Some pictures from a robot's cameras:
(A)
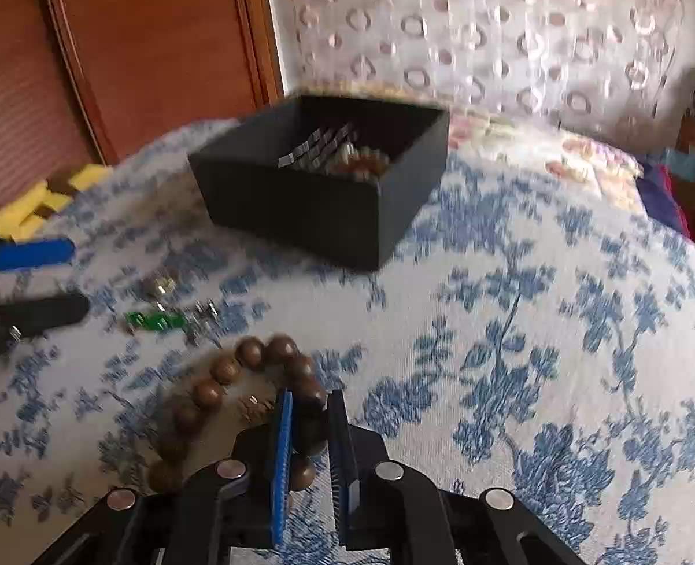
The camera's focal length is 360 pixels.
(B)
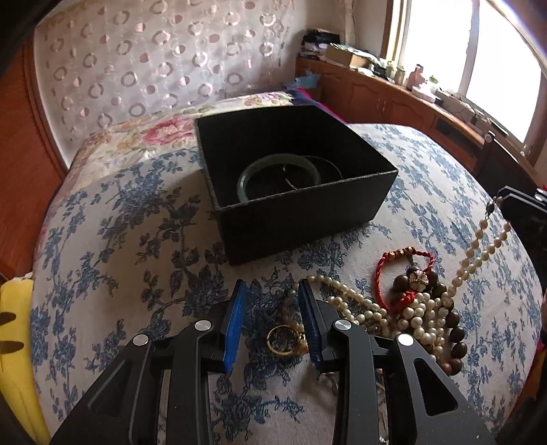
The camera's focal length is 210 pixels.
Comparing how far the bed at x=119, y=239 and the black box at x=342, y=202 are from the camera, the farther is the bed.
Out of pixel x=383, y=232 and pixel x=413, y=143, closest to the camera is pixel x=383, y=232.
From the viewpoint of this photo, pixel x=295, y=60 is 63.2 inches away.
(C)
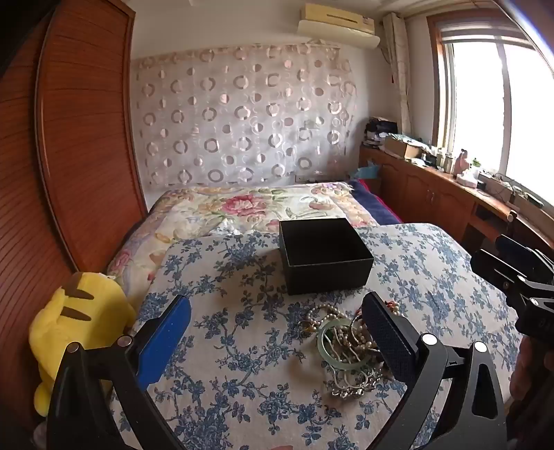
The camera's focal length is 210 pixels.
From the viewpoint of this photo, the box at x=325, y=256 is 14.7 inches away.
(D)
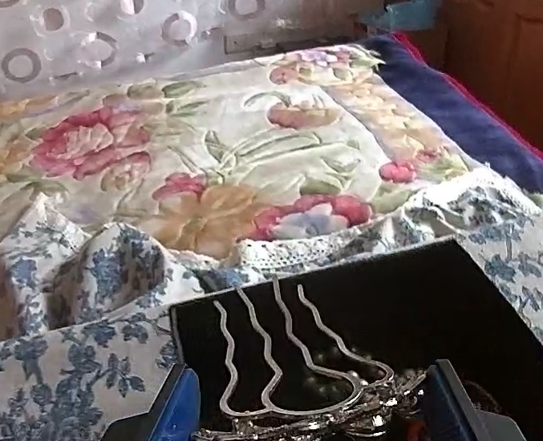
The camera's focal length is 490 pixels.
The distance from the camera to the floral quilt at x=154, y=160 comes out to 36.6 inches.
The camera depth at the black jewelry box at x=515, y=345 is 6.8 inches.
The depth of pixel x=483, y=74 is 64.4 inches.
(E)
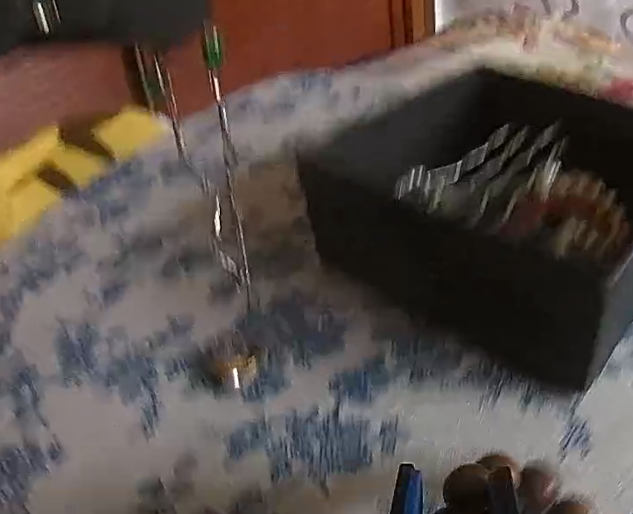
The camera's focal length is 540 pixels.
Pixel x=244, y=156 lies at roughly 13.7 inches from the camera.
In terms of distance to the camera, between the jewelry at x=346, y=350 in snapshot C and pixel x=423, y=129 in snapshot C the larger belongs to pixel x=423, y=129 in snapshot C.
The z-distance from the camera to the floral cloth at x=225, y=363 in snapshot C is 8.4 inches.
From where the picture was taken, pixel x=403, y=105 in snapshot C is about 62.8 inches away.
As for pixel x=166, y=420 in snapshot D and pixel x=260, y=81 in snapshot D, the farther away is pixel x=260, y=81 in snapshot D.
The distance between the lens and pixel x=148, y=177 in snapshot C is 76.5 inches.
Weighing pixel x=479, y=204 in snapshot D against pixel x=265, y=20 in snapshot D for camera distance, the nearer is pixel x=479, y=204 in snapshot D.
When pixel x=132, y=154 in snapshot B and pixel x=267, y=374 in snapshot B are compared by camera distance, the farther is pixel x=132, y=154 in snapshot B.
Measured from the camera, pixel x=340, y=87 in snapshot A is 50.8 inches away.
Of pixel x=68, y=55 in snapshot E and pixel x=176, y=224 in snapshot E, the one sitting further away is pixel x=68, y=55 in snapshot E.
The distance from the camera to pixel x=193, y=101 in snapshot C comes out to 65.0 inches.
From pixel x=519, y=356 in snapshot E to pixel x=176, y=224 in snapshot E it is 8.0 inches.
